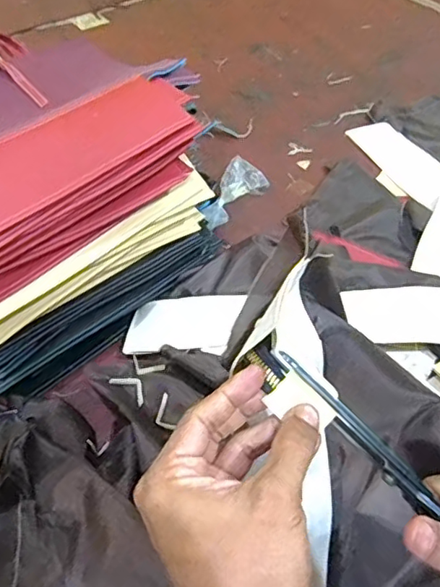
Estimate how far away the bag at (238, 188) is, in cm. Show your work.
Opposite edges: (204, 218), (262, 172)
Actual size ~ 11.3 cm
Apparent size = sqrt((262 - 204)**2 + (218 - 172)**2) = 74 px
Focal length ~ 560 px
Depth = focal length * actual size / apparent size = 560 * 11.3 / 74 = 85.5 cm
